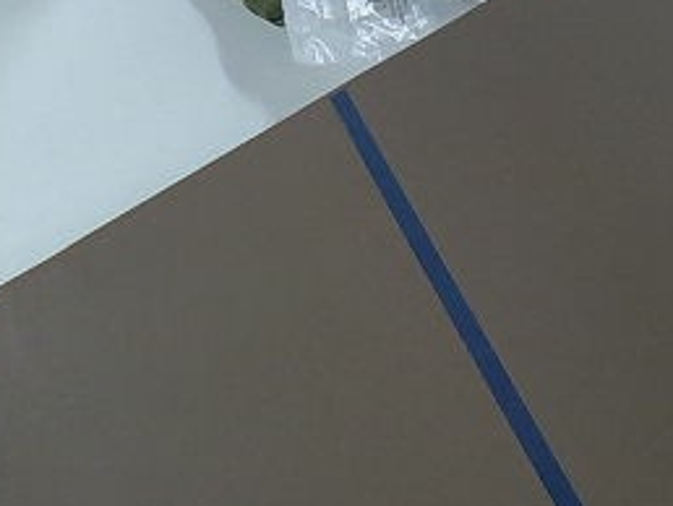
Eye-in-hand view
Query: Which is the far one, the point at (149,298) or the point at (562,400)?
Result: the point at (149,298)
Query: i need the depth for the point at (303,134)
Roughly is fine.
Result: about 63 centimeters
Query: How far from the camera would you say the point at (181,366) is? Roughly is fine.
Result: about 59 centimeters
Query: Estimate the true distance between the point at (562,400) and the point at (653,327). Roughly is fine.
Result: about 5 centimeters
Query: Is the point at (43,369) farther from the camera than the point at (653,327), or is it the other way around?
Result: the point at (43,369)
Query: If I drew a straight line from the point at (69,481) to the point at (303,134), how long would it be? Roughly is fine.
Result: about 21 centimeters
Query: How far does the camera sit from the point at (69,481)? Roughly is fine.
Result: about 58 centimeters
Query: In three-dimensional space, how far apart are the point at (43,369) and the point at (181,366)? Roughly is fine.
Result: about 8 centimeters
